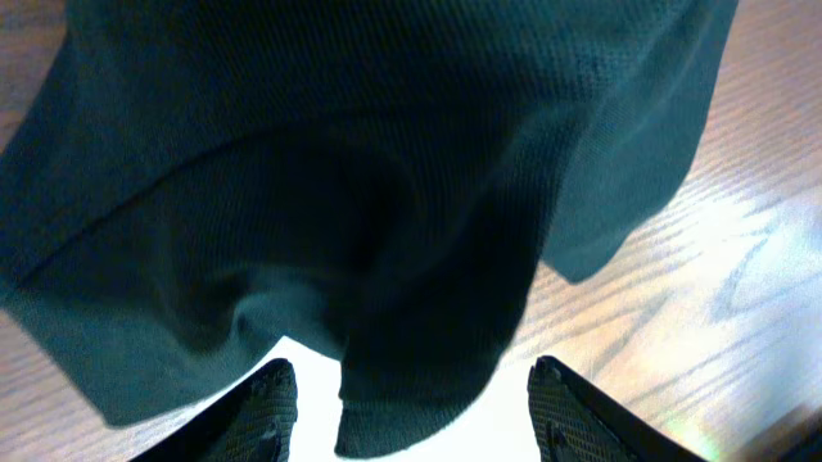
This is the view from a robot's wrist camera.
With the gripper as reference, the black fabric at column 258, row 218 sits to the left.
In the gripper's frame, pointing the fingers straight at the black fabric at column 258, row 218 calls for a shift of 0.034 m left and 0.033 m up.
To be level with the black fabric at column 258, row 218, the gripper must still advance 0.015 m.
